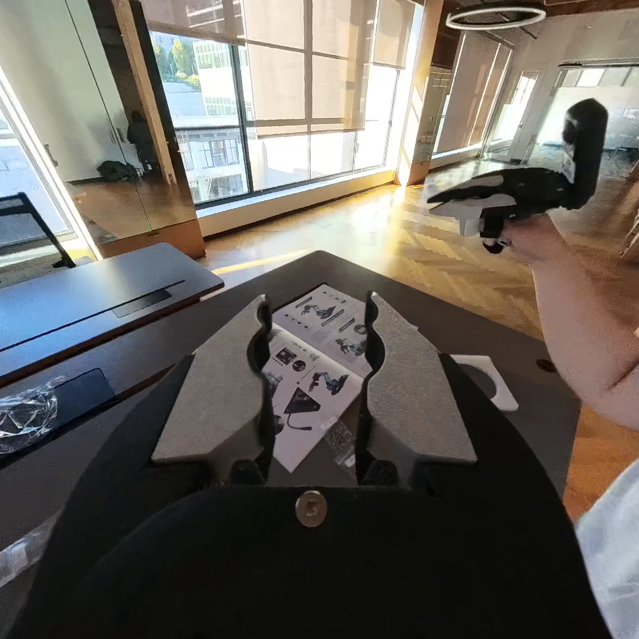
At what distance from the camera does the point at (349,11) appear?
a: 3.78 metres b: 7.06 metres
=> a: 3.78 metres
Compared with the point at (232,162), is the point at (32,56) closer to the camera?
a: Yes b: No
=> a: Yes
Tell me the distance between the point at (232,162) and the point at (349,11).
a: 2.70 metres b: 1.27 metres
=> a: 2.70 metres
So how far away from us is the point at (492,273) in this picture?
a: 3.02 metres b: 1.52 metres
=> a: 3.02 metres
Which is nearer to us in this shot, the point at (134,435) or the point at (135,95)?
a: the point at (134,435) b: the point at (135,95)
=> a: the point at (134,435)
